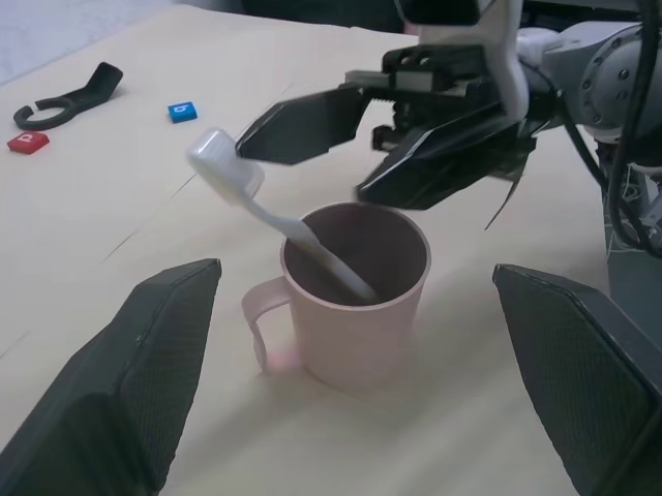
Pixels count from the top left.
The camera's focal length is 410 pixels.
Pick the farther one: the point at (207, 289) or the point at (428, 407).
Farther: the point at (428, 407)
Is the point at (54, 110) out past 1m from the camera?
nope
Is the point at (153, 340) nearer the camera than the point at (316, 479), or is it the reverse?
The point at (153, 340) is in front.
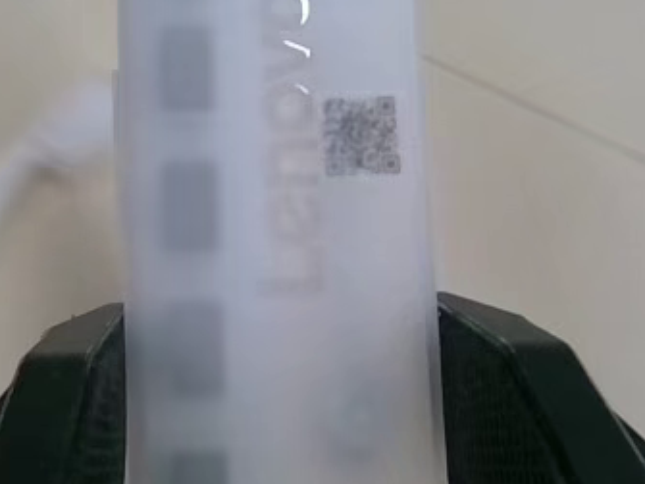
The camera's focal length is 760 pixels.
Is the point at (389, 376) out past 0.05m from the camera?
yep
